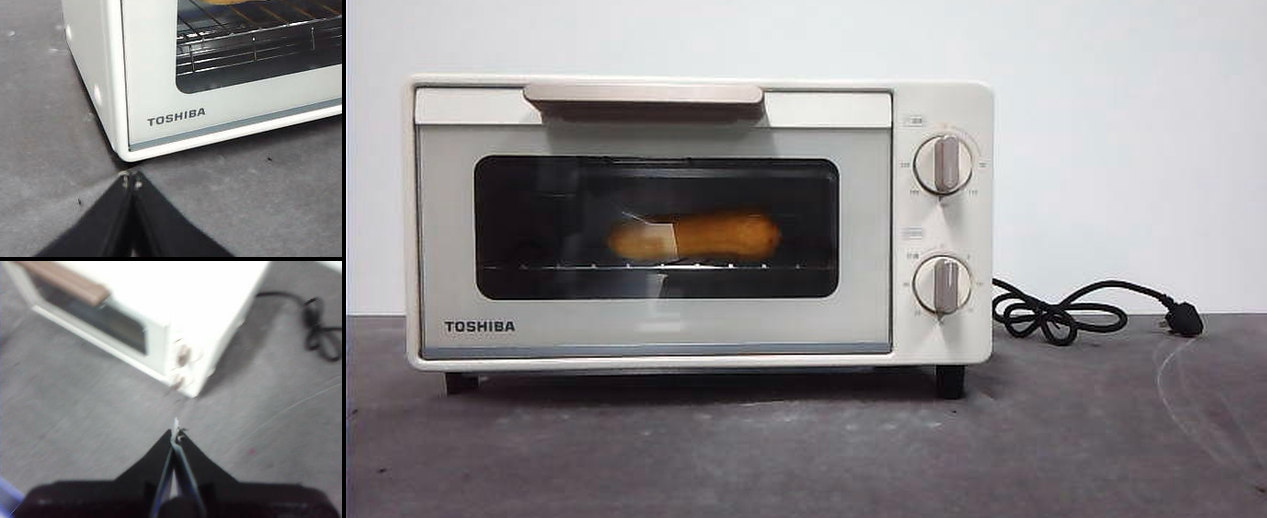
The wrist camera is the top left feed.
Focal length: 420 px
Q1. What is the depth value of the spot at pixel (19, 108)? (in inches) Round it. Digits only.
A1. 15

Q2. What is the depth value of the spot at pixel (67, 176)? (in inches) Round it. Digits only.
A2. 12

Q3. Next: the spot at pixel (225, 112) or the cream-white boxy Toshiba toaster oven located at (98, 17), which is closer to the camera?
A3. cream-white boxy Toshiba toaster oven located at (98, 17)

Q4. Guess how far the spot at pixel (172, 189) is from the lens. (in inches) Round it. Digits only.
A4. 12

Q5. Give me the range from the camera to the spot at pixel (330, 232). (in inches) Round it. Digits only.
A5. 11

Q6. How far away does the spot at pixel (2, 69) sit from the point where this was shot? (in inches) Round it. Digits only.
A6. 17

